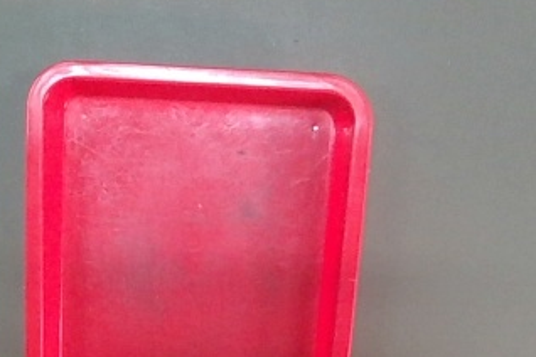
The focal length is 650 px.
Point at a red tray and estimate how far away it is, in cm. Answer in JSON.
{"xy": [196, 196], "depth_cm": 53.6}
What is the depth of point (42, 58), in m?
0.518
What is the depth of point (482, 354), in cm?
55.7
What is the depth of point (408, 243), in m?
0.540
